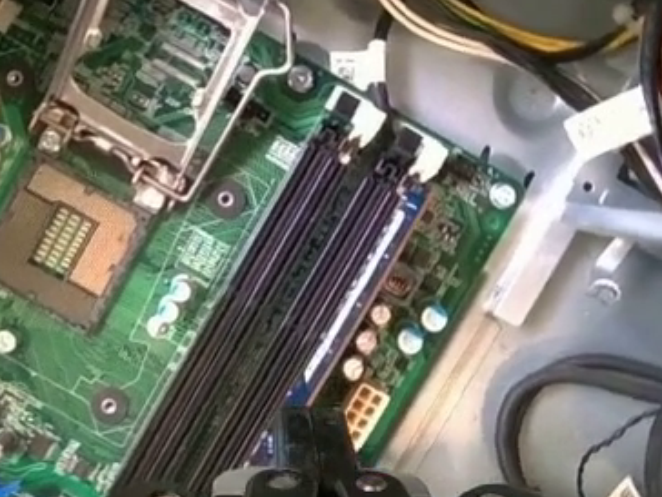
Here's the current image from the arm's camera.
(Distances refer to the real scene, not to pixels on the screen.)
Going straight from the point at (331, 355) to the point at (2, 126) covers 12 cm.
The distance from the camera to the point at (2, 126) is 21 cm.
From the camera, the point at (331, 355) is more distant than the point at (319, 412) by 5 cm.
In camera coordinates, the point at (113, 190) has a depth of 22 cm.
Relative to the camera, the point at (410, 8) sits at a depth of 22 cm.
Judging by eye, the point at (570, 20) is 23 cm from the camera.
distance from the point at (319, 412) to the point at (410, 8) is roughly 13 cm
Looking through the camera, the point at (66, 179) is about 21 cm away.
